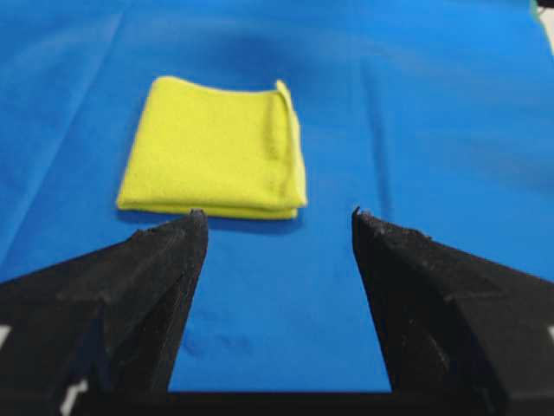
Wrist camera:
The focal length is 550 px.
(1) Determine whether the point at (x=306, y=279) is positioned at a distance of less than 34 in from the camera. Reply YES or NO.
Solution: YES
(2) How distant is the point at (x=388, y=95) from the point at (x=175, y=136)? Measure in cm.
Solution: They're about 23.1 cm apart.
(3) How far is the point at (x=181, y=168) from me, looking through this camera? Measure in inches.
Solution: I'd estimate 17.6 in.
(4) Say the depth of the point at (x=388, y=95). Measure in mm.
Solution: Roughly 567 mm.
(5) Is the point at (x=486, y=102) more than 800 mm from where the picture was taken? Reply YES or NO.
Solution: NO
